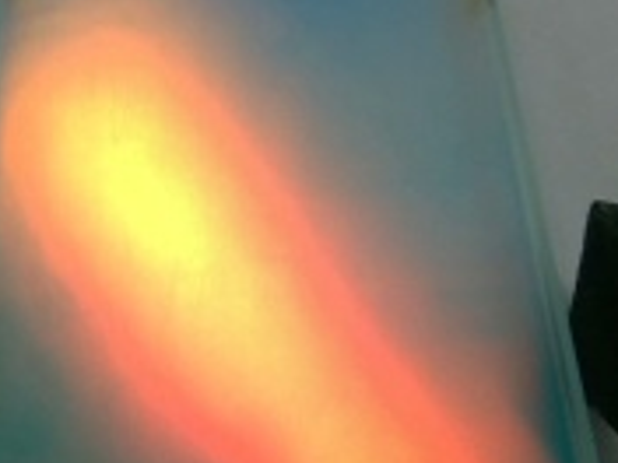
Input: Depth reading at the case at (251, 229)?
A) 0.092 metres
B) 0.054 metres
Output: A
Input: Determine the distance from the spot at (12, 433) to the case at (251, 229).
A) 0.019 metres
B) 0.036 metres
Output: B
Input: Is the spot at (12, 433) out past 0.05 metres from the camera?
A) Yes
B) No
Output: A
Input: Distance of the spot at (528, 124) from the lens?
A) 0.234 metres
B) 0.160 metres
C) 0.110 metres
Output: C
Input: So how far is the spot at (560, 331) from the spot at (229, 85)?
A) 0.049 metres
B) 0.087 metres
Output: A
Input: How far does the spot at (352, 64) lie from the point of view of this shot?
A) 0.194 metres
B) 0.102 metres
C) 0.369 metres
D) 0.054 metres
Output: B
